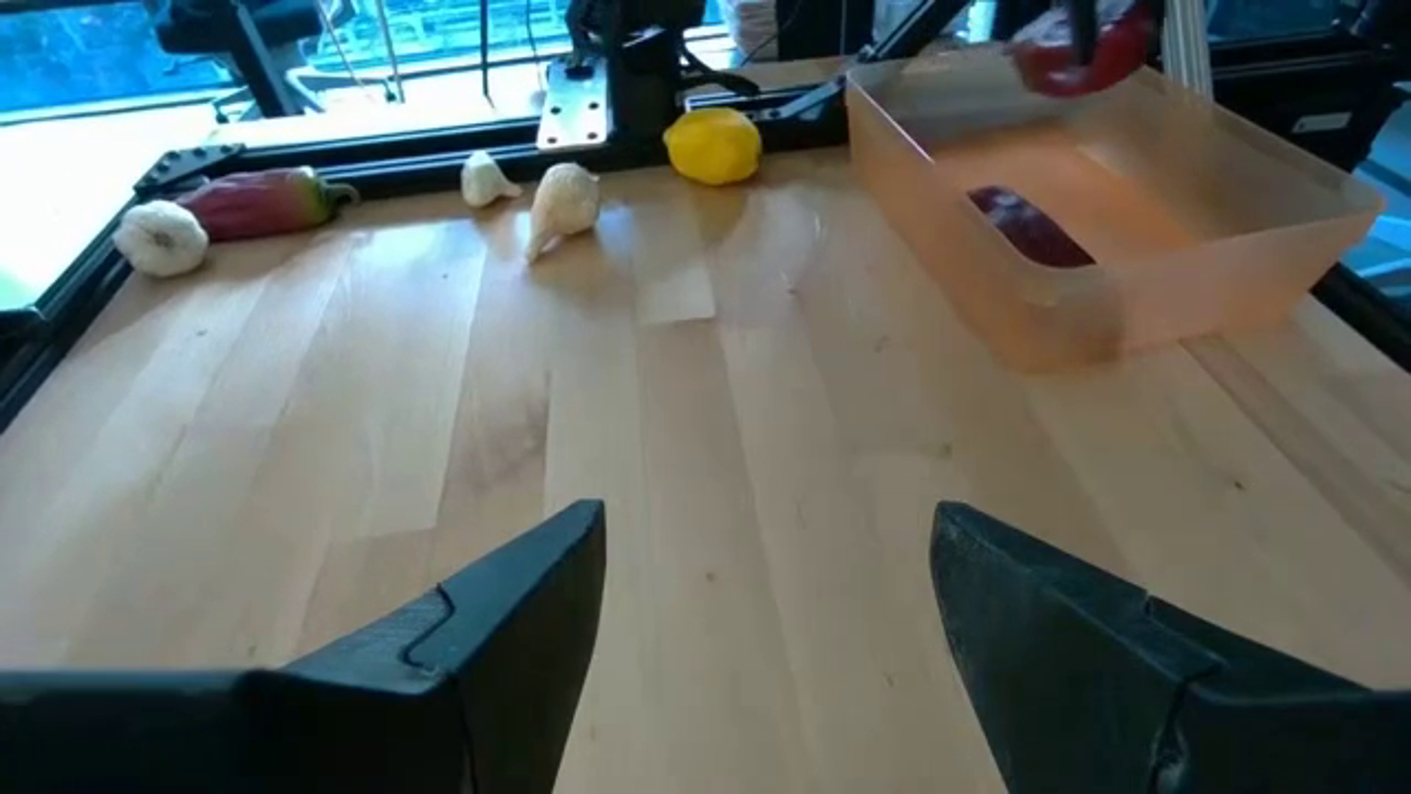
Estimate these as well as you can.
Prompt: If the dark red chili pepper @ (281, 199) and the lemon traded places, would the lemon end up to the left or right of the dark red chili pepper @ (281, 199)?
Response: Left

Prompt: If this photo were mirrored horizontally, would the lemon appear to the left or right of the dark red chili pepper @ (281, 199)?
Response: Left

